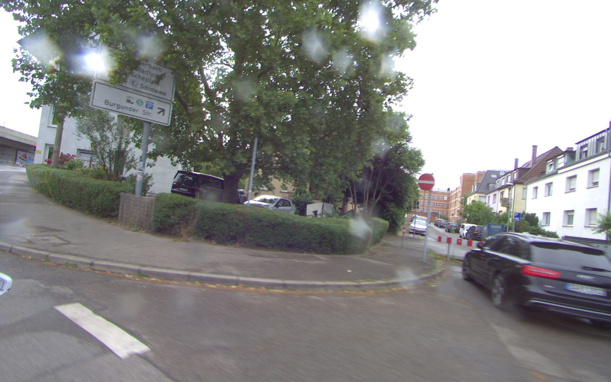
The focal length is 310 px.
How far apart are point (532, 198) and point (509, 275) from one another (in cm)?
3907

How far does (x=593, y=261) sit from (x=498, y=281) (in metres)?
1.71

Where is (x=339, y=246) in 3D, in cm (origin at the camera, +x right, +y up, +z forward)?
(95, -130, 910)

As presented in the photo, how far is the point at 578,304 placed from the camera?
4881mm

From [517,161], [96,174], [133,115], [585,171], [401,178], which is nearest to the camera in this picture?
[133,115]

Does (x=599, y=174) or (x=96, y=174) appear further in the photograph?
(x=599, y=174)

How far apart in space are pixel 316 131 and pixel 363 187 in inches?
676

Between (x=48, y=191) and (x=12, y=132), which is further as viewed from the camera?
(x=12, y=132)

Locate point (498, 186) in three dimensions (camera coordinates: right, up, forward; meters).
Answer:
(34.47, 2.24, 56.58)

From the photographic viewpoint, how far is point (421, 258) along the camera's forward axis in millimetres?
11742

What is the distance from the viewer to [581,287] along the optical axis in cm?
498

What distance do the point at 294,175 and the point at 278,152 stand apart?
1.18m

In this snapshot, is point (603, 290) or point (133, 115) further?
point (133, 115)

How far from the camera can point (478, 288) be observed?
8021 mm

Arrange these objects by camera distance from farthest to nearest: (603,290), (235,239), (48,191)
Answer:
(48,191), (235,239), (603,290)

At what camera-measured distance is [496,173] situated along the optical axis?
7018 cm

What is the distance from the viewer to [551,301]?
16.5 feet

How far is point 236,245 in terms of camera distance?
8.09 metres

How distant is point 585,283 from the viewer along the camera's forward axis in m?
4.96

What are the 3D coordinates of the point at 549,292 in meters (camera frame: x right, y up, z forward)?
(3.97, -1.46, 5.14)

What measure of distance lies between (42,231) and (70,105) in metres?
5.23

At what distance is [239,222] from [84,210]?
523cm

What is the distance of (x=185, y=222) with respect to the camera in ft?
27.3
